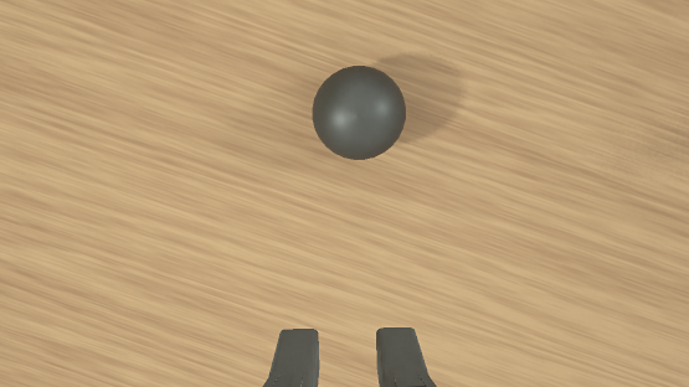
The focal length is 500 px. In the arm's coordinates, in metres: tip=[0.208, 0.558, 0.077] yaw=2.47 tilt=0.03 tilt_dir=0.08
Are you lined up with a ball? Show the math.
Ball: at (359, 112)
Where the gripper would land: (350, 212)
Gap right in the picture ~ 0.004 m
Gap up in the picture ~ 0.051 m
Picture right, in the arm's axes = (cos(yaw), sin(yaw)) = (cos(2.47), sin(2.47)) = (-0.783, 0.622)
Picture up, in the arm's axes = (-sin(yaw), cos(yaw)) = (-0.622, -0.783)
Move = gap right * picture right + gap up * picture up = 0.004 * (-0.783, 0.622) + 0.051 * (-0.622, -0.783) = (-0.035, -0.037) m
Target = tip + move = (0.208, 0.558) + (-0.035, -0.037) = (0.173, 0.521) m
Length of the move = sqrt((-0.035)**2 + (-0.037)**2) = 0.051 m
Lined up (within 0.02 m)? 0.051 >= 0.02, so no
